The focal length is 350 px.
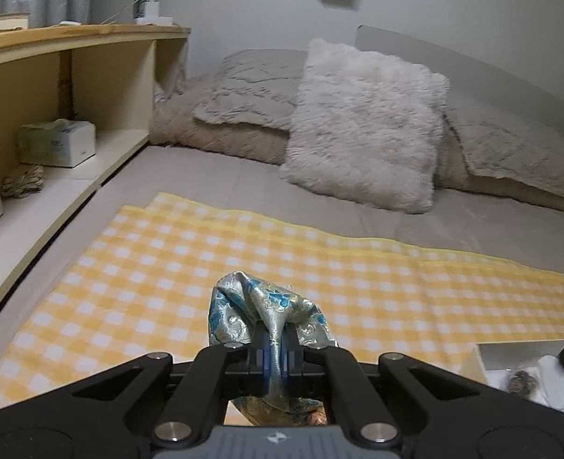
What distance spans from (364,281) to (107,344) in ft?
1.20

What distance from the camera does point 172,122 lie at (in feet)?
2.63

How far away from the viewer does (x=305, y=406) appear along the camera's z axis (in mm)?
124

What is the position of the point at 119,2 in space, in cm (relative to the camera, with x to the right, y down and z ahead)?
(-53.8, -77.4, 90.2)

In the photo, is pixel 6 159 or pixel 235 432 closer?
pixel 235 432

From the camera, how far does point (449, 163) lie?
88.4 centimetres

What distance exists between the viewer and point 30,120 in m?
0.62

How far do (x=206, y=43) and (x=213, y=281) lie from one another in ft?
3.06

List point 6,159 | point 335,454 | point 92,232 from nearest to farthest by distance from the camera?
point 335,454, point 92,232, point 6,159

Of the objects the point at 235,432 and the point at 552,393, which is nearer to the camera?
the point at 235,432

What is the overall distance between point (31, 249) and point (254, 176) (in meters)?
0.50

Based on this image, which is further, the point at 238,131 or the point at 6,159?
the point at 238,131

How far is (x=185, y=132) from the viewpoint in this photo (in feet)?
2.65

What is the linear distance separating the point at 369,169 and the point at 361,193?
0.06m

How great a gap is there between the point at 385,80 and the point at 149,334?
68.6cm

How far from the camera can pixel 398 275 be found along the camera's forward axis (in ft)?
1.74

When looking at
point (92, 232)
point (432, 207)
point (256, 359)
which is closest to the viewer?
point (256, 359)

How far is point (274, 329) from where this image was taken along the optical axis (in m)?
0.12

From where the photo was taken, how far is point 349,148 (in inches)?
28.38

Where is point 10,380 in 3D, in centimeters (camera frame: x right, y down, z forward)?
(-26.1, 14.0, 23.7)

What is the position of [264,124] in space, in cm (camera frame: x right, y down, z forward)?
(-4.0, -24.9, 80.7)

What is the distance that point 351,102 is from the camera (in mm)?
712

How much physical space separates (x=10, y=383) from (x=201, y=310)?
0.24 metres
